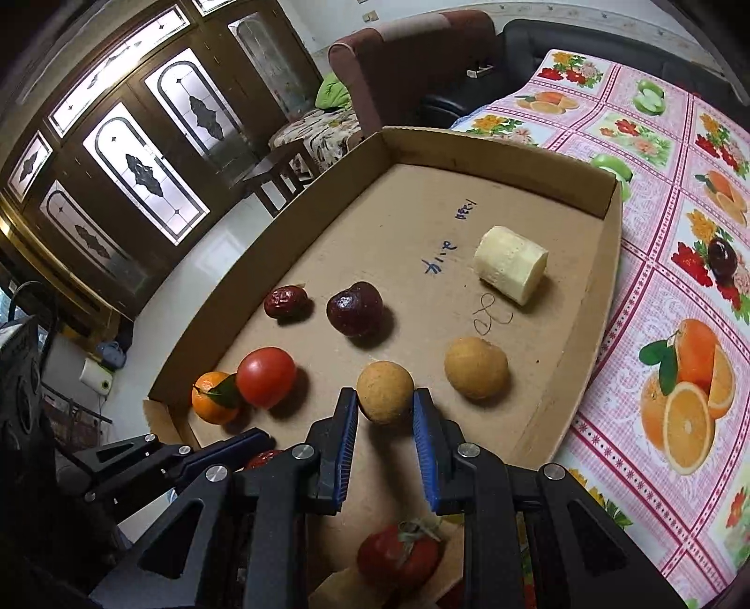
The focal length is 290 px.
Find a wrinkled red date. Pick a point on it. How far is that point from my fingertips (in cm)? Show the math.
Where the fingertips would meet: at (385, 402), depth ≈ 12.9 cm
Wrinkled red date: at (287, 301), depth ≈ 17.3 cm
Ahead = object depth - fingertip depth = 17.3 - 12.9 = 4.4 cm
Right of the fingertips ≈ -6.0 cm
Down from the fingertips ≈ -5.0 cm
Total distance = sqrt(ahead^2 + right^2 + down^2) = sqrt(4.4^2 + (-6.0)^2 + (-5.0)^2) = 9.0 cm
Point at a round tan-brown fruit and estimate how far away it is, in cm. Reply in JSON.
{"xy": [475, 362], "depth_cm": 11.2}
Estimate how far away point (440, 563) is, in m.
0.083
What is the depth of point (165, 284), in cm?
231.8
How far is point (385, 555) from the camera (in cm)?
7.9
